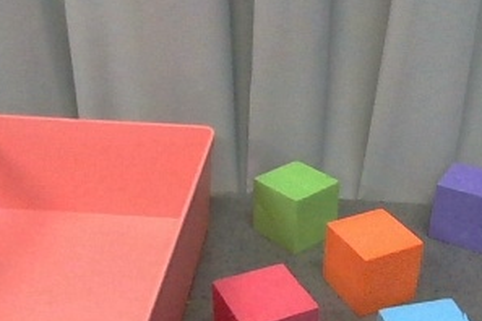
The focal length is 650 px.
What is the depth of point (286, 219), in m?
0.619
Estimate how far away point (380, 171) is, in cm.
71.2
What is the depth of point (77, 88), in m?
0.679
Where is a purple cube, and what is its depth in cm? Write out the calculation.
Location: (471, 193)
Edge pixels: (457, 245), (478, 168)
Span in pixels = sqrt((478 - 457)^2 + (245 - 168)^2) = 80 px
True span: about 8.1 cm
Depth = focal length * true span / span in pixels = 650 * 8.1 / 80 = 65.8 cm
